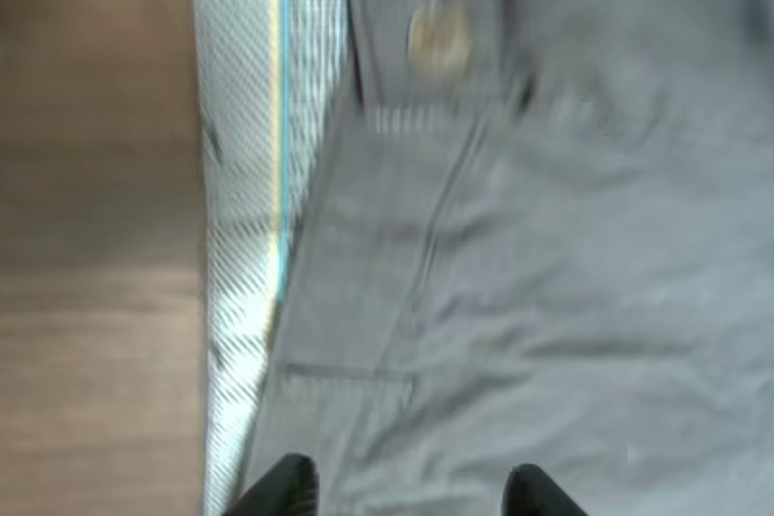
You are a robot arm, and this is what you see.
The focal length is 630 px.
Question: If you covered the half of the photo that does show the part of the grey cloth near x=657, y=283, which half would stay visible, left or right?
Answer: left

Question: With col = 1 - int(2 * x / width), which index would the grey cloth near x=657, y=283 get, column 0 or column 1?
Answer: column 0

